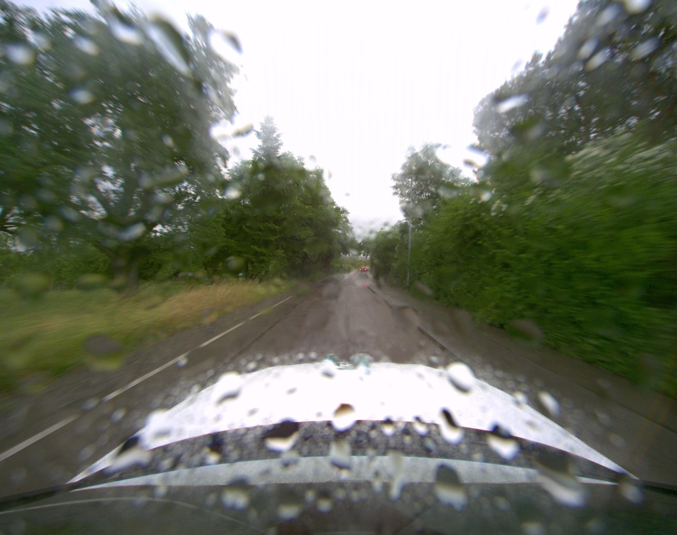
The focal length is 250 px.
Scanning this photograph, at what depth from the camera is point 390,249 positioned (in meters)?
22.6

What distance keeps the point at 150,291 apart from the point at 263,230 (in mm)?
7509

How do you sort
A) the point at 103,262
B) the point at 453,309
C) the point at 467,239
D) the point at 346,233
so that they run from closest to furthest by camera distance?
the point at 467,239 < the point at 453,309 < the point at 103,262 < the point at 346,233

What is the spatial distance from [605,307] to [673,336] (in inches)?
27.3

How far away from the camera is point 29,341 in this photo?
321 centimetres

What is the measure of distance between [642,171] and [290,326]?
7.19 meters

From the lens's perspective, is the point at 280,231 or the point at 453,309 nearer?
the point at 453,309

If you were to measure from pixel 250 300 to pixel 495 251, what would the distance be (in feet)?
28.5

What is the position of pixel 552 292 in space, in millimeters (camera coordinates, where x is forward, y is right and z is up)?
(4259, 3510, -441)

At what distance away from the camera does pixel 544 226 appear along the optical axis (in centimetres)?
446

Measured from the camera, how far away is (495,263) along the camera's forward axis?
19.8 feet

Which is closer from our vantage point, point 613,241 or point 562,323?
point 613,241

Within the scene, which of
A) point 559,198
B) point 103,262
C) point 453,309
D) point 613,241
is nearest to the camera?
point 613,241

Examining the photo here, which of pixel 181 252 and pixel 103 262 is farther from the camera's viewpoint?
pixel 103 262

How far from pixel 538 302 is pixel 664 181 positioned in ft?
8.16

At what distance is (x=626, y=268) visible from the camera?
10.7 feet

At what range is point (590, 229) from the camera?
374 centimetres

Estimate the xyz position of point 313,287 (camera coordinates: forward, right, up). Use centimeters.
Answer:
(1944, -231, -165)

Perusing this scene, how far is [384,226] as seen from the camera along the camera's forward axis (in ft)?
169

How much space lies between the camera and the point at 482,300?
6.51 meters

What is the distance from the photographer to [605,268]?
3.45 meters

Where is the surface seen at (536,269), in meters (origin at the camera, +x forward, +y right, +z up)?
(4.53, 3.46, -0.06)

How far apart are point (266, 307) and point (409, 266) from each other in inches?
299
